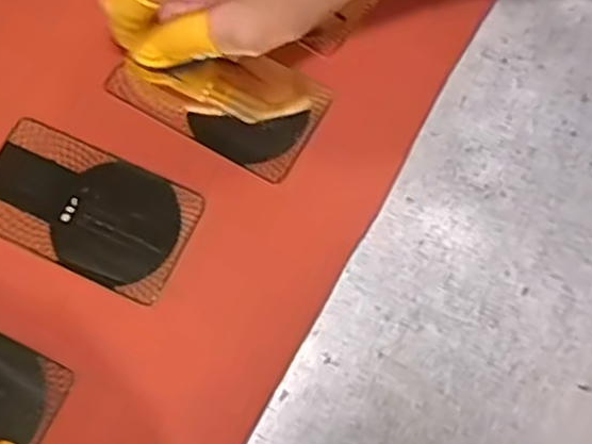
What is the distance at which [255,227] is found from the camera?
0.978 feet

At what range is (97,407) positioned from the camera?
0.270 metres

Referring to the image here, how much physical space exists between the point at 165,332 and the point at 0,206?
83mm

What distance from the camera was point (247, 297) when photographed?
0.293 meters

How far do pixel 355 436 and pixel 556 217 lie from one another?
0.119 m

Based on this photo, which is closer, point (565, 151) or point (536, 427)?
point (536, 427)

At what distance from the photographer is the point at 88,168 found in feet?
0.987

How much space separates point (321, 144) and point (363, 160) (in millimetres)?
19

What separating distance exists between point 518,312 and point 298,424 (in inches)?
3.73

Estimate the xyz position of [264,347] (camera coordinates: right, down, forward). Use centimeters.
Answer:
(-1.2, 4.7, 28.9)

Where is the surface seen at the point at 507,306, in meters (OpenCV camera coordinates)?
(0.081, 0.032, 0.302)

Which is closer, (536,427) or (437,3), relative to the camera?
(536,427)

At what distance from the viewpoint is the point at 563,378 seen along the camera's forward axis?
0.295m

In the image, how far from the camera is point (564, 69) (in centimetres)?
33.5

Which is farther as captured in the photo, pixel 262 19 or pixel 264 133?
pixel 264 133

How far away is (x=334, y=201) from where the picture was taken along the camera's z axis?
305 mm

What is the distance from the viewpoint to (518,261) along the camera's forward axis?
30.8 centimetres

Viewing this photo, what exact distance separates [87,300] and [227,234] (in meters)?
0.058

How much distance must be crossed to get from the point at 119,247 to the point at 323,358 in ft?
0.290

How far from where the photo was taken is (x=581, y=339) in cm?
30.0

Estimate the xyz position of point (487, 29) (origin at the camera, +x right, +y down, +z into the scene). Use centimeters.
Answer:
(8.5, -8.6, 33.8)
